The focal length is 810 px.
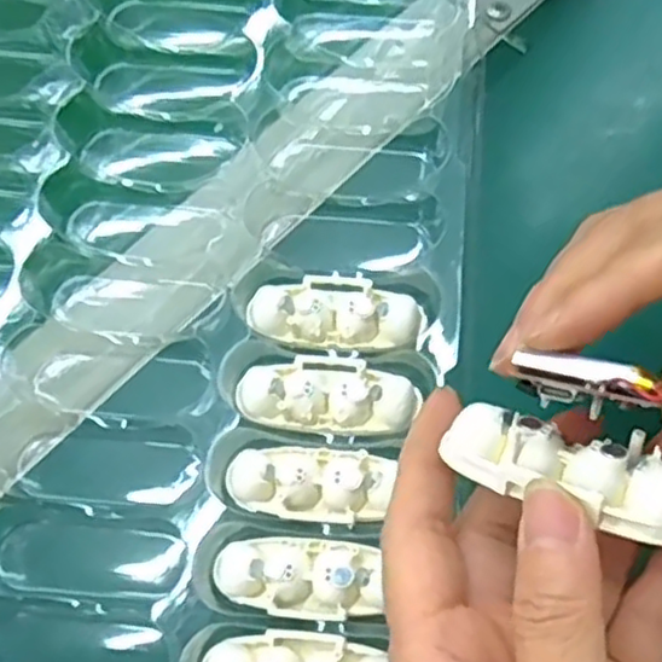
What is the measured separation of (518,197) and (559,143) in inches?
1.08

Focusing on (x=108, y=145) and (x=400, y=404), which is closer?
(x=400, y=404)

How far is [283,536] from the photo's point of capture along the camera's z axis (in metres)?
0.273

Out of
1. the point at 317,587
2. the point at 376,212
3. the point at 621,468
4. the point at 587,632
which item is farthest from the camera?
the point at 376,212

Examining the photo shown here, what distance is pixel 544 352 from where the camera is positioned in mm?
195

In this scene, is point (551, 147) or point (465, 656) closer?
point (465, 656)

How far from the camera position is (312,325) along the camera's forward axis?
29.2 cm

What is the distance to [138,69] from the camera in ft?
1.132

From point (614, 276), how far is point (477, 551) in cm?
8.1

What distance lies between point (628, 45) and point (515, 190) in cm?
8.0

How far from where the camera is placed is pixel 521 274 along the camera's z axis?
33.9 cm

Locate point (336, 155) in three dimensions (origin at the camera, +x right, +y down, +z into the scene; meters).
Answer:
(0.002, -0.071, 0.331)

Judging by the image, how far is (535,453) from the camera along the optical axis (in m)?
0.196

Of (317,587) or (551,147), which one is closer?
(317,587)

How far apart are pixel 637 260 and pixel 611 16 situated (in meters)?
0.205

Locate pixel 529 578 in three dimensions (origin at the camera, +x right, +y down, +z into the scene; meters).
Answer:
(0.045, 0.055, 0.179)

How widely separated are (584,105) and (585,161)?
24mm

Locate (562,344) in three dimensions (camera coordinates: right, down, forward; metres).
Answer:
(0.056, 0.003, 0.194)

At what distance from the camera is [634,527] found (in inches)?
7.25

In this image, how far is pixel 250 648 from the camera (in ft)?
0.852

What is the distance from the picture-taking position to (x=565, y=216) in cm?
33.6

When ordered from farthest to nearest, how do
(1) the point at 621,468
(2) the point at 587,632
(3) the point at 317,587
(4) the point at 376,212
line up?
1. (4) the point at 376,212
2. (3) the point at 317,587
3. (1) the point at 621,468
4. (2) the point at 587,632

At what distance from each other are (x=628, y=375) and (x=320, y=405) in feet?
0.409
